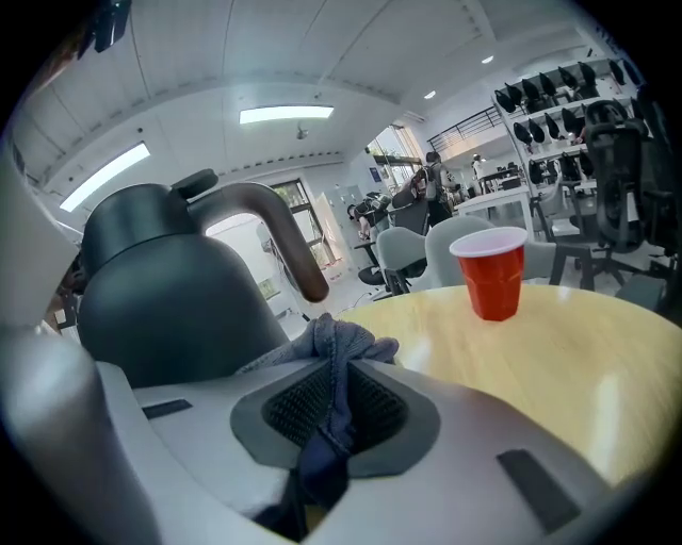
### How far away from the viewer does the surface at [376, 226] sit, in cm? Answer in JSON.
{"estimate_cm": 263.1}

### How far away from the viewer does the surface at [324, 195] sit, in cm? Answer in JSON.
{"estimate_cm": 298.2}

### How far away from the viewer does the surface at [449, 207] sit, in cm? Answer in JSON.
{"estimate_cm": 148.9}

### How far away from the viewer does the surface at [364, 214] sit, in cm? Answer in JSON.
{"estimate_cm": 261.6}

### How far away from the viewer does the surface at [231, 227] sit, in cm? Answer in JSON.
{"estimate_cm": 291.5}

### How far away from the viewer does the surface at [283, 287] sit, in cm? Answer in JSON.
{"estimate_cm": 324.8}

